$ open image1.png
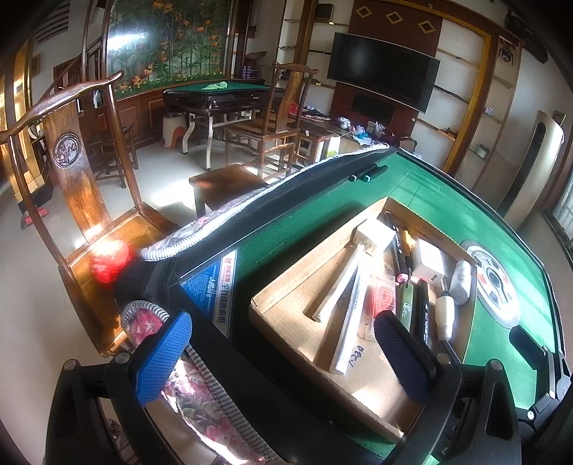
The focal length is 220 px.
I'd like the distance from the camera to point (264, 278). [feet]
0.8 feet

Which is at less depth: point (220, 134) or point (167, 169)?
point (167, 169)

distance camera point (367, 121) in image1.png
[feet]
7.1 feet

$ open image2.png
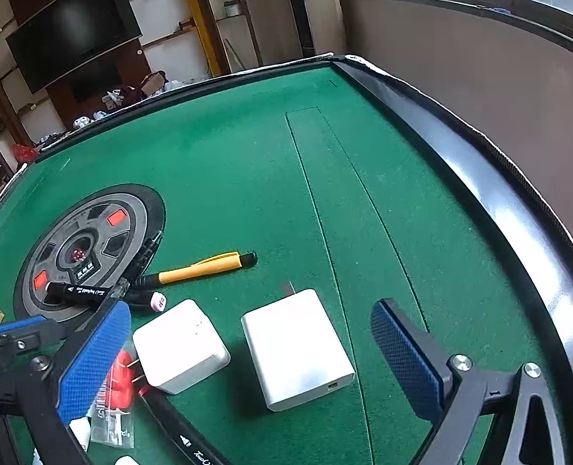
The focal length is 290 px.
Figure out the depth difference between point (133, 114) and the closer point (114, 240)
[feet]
0.9 feet

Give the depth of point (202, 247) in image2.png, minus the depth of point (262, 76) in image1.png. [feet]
-7.8 feet

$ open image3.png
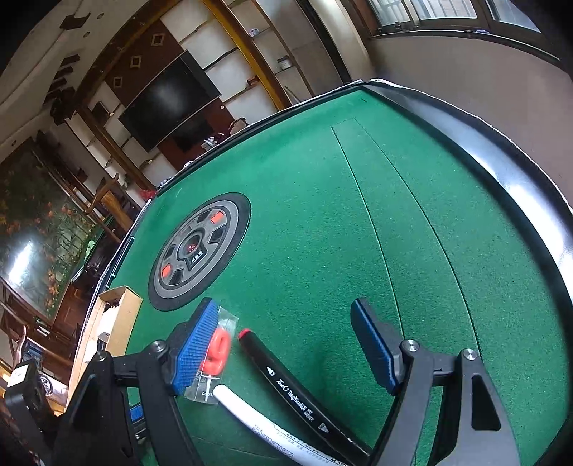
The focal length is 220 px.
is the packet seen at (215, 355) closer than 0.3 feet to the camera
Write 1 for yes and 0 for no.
0

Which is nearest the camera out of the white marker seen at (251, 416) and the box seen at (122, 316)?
the white marker

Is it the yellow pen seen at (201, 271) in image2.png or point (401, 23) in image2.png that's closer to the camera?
the yellow pen seen at (201, 271) in image2.png

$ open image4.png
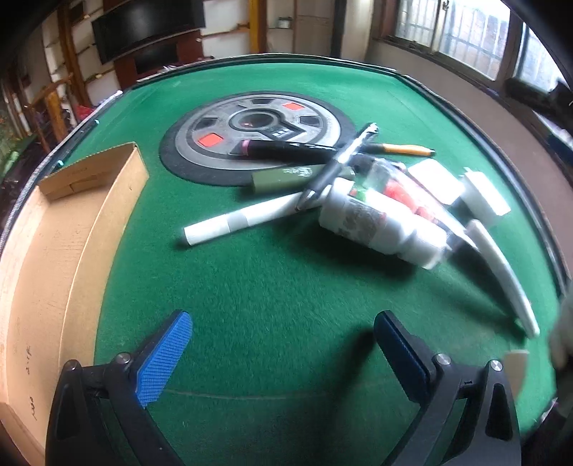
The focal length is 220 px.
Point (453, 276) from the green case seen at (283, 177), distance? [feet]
0.4 feet

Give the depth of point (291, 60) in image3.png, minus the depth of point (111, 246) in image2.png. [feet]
4.4 feet

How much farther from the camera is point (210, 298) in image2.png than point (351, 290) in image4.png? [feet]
0.3 feet

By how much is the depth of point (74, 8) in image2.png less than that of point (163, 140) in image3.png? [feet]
3.2 feet

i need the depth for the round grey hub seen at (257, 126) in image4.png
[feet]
0.6 feet

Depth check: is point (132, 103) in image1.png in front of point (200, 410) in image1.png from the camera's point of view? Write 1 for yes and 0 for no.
0

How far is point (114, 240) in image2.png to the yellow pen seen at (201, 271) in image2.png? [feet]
0.4 feet

